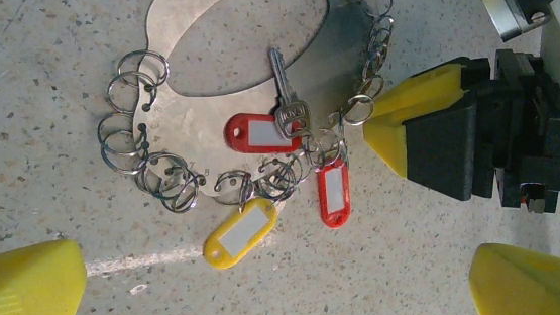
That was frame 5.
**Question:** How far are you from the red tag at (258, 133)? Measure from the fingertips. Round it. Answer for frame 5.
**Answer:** 13 cm

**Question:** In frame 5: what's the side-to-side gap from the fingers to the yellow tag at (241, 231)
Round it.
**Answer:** Left 2 cm

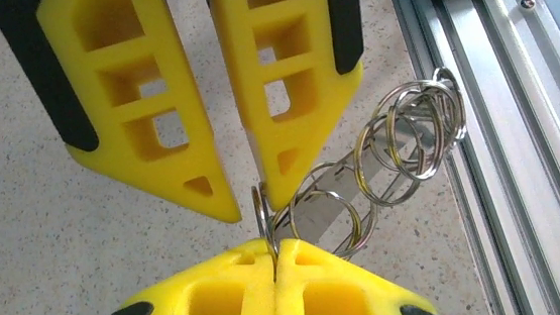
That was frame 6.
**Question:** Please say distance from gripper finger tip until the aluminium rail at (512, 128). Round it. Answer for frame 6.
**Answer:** 26 cm

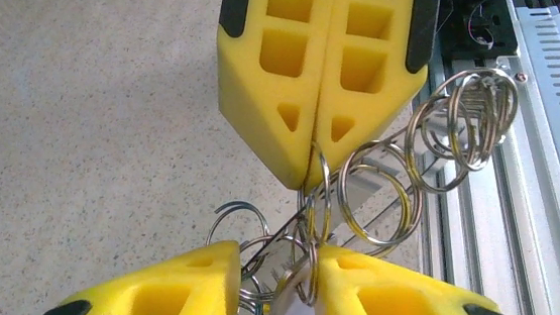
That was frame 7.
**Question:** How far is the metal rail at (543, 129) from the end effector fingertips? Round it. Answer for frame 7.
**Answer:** 34 cm

